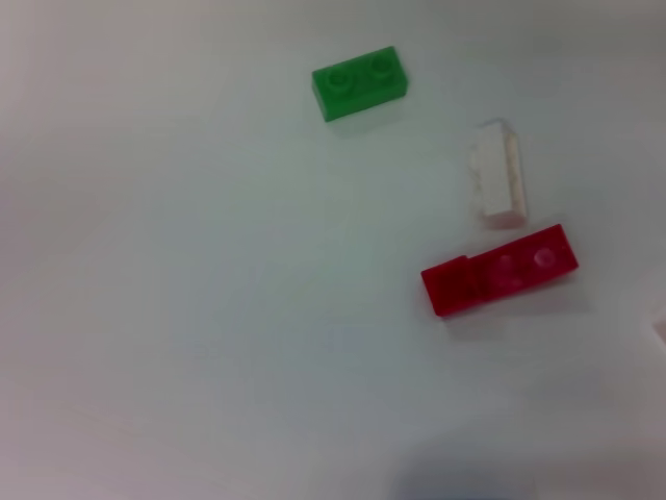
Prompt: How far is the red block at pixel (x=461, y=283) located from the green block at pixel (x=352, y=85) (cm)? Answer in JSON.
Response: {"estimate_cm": 8}

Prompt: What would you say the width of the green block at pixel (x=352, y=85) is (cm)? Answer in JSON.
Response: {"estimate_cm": 2}

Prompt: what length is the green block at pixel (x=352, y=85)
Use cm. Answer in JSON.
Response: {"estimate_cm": 3}

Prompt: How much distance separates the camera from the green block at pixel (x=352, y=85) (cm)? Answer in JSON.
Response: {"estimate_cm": 22}

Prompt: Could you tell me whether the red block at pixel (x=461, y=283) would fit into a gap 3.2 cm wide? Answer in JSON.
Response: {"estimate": true}

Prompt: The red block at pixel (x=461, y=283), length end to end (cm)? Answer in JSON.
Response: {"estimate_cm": 5}

